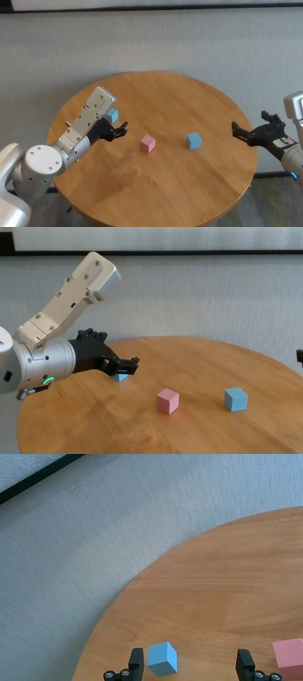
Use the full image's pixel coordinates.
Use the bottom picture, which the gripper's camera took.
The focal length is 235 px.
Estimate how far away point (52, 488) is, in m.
0.371
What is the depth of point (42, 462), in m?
0.333
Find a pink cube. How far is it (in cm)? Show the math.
Location: (292, 659)
Edges: (288, 640), (297, 679)
Size in pixels = √((297 − 288)² + (679 − 640)²) = 40 px
Physical size ≈ 4.0 cm
Depth = focal length × physical size ÷ size in pixels = 235 × 4.0 ÷ 40 = 23.5 cm
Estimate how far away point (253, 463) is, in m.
0.574
